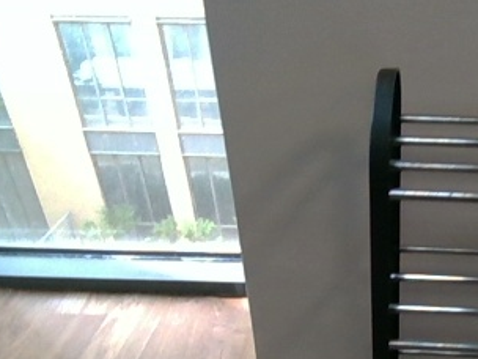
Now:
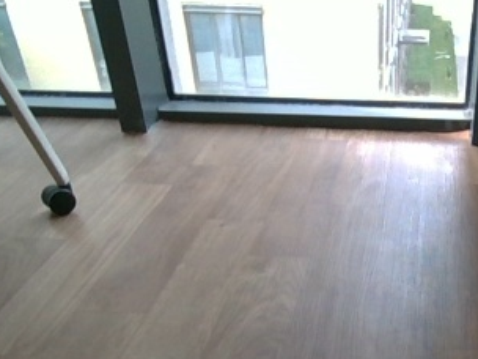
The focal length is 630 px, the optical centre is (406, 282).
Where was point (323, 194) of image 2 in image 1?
hidden
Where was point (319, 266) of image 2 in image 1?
hidden
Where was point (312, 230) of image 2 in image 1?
hidden
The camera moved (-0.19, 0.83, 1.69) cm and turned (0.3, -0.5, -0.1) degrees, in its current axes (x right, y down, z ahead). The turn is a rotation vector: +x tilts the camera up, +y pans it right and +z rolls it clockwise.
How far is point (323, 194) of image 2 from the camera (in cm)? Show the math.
Match in image 1: hidden, so can't triangulate
Depth ≈ 129.5 cm
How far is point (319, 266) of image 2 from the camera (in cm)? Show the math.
Match in image 1: hidden, so can't triangulate
Depth ≈ 104.5 cm
